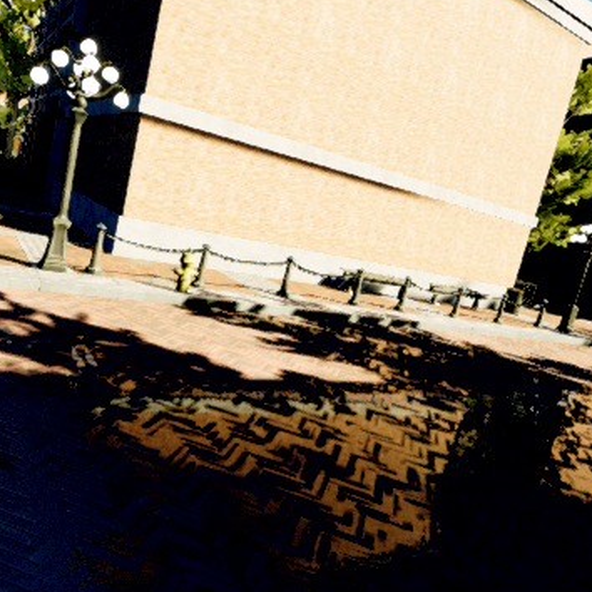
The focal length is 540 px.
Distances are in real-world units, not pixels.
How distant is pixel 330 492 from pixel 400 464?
1.08 metres

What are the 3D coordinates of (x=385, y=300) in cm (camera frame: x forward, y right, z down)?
(1500, 248, 11)

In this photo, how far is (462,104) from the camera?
16.1m

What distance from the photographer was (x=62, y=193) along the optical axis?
8.55 metres

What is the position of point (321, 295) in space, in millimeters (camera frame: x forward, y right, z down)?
(13165, 626, -23)

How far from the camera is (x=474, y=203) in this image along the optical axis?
1734 centimetres

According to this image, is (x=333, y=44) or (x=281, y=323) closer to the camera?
(x=281, y=323)

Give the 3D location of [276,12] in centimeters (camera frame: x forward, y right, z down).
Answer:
(1232, -45, -658)

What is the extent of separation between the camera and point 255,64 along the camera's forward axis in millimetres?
12371

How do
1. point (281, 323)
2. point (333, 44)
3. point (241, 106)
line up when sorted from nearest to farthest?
point (281, 323)
point (241, 106)
point (333, 44)

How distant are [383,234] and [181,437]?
40.2 feet

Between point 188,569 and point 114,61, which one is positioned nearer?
point 188,569

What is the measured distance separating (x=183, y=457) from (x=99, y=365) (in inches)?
76.2

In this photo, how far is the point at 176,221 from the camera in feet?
40.6

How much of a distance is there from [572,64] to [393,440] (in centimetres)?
1783

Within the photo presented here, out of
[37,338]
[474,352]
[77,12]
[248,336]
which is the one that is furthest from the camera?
[77,12]

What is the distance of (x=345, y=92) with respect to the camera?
45.5 feet

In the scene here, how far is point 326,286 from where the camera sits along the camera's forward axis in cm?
1488

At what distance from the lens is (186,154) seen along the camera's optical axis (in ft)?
39.6

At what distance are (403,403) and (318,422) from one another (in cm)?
169

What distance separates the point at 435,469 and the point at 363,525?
1.50m

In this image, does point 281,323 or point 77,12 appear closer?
point 281,323

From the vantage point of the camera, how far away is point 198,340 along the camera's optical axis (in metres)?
7.33
